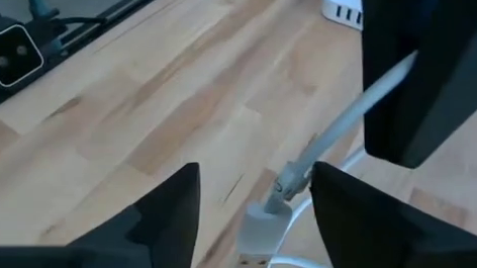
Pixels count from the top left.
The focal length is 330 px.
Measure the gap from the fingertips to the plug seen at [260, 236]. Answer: About 19 millimetres from the plug seen at [260, 236].
